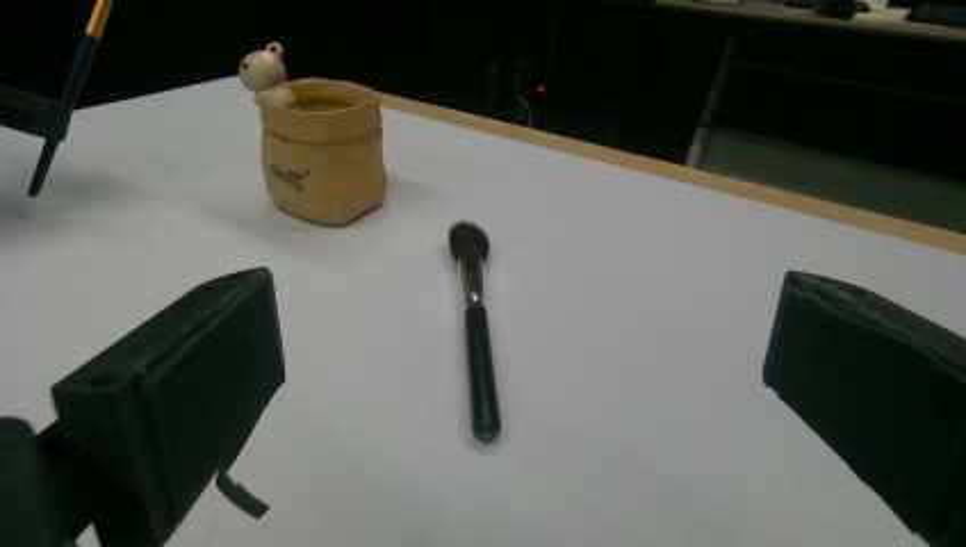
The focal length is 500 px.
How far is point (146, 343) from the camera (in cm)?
6.1
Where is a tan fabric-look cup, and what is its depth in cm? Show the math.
Pixel: (322, 147)
Edges: (262, 154), (380, 149)
Apparent size = √((380 - 262)² + (154 - 149)²) = 118 px
Physical size ≈ 7.6 cm
Distance = focal length · physical size / apparent size = 500 · 7.6 / 118 = 32.2 cm
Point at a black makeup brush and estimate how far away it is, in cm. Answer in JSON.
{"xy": [475, 331], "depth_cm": 23.5}
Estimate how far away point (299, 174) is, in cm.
31.1
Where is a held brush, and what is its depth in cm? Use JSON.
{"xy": [71, 78], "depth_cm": 30.6}
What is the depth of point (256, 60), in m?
0.294
